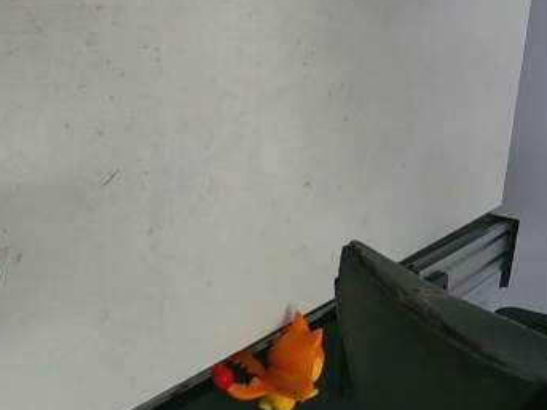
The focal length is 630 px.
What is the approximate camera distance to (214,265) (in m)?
0.39

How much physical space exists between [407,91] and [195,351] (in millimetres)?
291

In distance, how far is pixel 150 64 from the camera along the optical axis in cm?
31.3

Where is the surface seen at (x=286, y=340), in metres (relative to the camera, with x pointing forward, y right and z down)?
(0.455, 0.008, 0.096)

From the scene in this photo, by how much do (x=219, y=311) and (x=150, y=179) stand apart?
11.6 centimetres

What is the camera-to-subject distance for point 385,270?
12.3cm

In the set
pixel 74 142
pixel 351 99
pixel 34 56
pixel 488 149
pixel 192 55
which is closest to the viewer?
pixel 34 56

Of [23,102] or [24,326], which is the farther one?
[24,326]

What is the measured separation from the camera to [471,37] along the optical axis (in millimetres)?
629

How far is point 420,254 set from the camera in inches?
25.99

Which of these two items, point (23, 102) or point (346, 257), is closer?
point (346, 257)

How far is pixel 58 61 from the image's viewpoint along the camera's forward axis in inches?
10.60

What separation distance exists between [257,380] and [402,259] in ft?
0.76

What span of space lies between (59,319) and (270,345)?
0.645ft

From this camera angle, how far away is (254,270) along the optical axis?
1.402ft

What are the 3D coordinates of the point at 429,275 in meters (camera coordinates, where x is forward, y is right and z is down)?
(0.683, 0.160, 0.072)

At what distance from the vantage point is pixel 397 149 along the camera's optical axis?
0.56m

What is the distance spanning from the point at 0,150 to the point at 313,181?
0.25 metres

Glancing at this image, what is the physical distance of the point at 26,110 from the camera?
0.860 feet

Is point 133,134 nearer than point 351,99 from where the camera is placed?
Yes

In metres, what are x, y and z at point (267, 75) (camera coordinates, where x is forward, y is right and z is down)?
(0.392, -0.004, -0.081)

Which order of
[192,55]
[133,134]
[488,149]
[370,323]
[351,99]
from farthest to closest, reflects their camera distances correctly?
[488,149] → [351,99] → [192,55] → [133,134] → [370,323]

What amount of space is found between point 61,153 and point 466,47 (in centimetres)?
46.2
